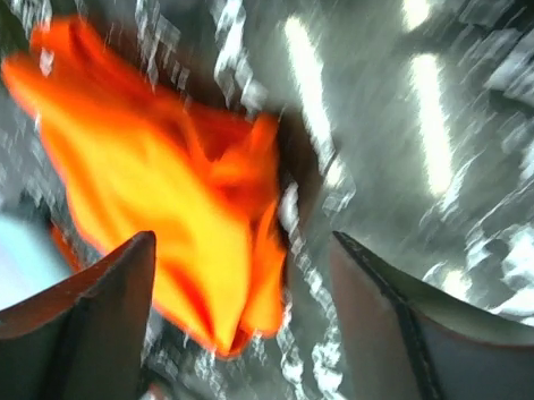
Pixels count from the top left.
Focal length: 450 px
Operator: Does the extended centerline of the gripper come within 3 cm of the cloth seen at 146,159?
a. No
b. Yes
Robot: a. No
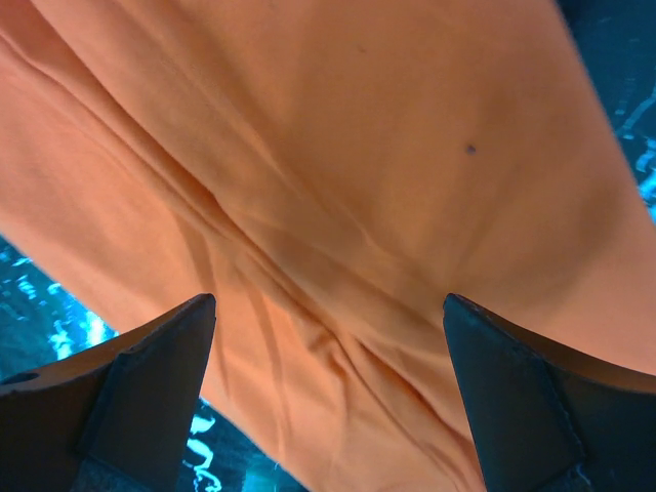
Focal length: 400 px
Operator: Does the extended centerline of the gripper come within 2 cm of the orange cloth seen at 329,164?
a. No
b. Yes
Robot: a. No
